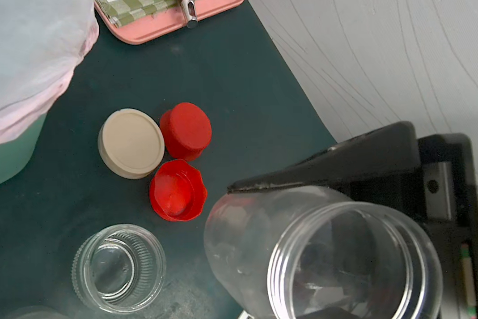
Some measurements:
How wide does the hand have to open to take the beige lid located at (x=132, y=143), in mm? Close to 78 mm.
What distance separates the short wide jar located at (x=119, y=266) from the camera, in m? About 0.335 m.
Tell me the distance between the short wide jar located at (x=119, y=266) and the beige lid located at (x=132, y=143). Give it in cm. Roughly 13.5 cm in a straight line.
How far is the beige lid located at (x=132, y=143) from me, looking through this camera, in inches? Around 14.2 in.
